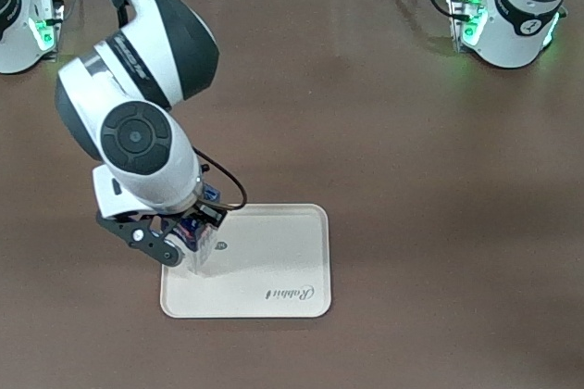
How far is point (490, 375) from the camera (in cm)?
104.6
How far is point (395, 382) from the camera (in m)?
1.046
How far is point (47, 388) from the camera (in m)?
1.055
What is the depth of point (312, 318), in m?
1.084
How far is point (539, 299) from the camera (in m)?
1.089
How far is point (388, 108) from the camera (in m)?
1.242
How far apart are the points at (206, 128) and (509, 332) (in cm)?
68.8
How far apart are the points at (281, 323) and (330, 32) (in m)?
0.639
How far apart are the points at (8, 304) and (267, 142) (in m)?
0.580
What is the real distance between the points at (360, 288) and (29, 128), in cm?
73.7
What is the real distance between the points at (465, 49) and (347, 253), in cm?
52.8
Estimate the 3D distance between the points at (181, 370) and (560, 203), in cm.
77.2
